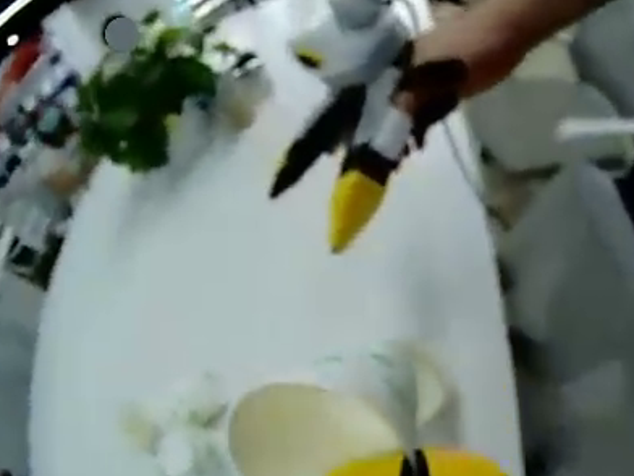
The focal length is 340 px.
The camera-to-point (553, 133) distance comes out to 81 centimeters.
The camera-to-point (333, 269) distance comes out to 43 centimeters.
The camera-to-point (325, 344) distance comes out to 38 centimeters.
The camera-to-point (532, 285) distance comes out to 30 centimeters.
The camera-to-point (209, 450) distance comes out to 32 centimeters.
